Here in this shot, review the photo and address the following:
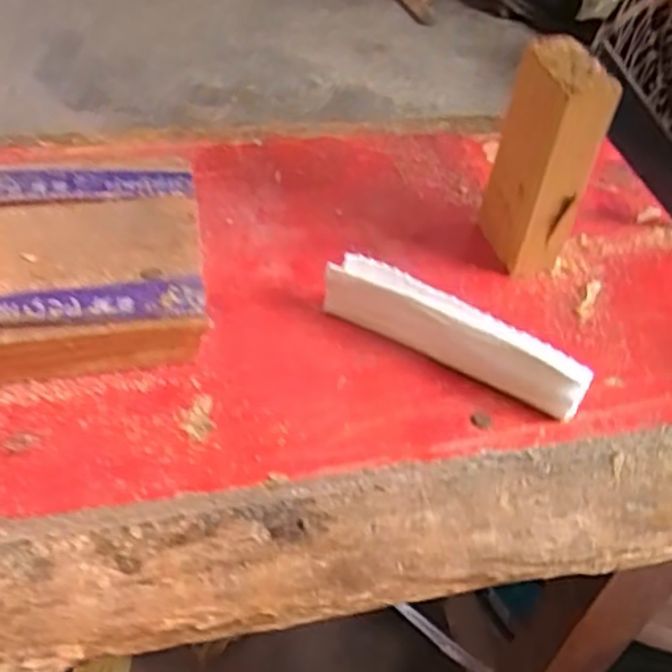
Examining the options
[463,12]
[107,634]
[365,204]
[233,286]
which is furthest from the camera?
[463,12]

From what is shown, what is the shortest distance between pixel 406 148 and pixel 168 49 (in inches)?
45.04

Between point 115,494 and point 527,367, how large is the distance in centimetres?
11.8

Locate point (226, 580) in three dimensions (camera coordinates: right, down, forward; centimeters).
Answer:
(-2.8, 6.2, 19.1)

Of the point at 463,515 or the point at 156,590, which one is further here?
the point at 463,515

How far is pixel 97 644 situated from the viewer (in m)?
0.181

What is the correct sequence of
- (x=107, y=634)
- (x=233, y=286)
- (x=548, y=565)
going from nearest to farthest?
(x=107, y=634) → (x=548, y=565) → (x=233, y=286)

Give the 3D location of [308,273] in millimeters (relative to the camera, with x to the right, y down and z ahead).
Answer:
(-9, -22, 257)

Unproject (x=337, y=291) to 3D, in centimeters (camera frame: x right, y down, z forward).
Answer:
(0.1, -1.4, 23.4)

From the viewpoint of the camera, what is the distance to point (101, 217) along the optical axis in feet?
0.799

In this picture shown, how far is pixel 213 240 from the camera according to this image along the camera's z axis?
267 mm

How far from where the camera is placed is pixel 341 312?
9.43 inches

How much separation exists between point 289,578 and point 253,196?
0.150m

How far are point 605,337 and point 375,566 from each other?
0.111 m

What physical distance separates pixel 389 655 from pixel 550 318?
0.446 meters

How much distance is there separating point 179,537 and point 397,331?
3.51 inches

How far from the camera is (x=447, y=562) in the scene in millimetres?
200

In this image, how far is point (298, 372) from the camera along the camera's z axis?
22.4cm

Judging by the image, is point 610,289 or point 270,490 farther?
point 610,289

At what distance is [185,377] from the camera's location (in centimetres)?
22.1

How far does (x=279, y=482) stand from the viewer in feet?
0.658

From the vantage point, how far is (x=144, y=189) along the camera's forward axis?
254 mm
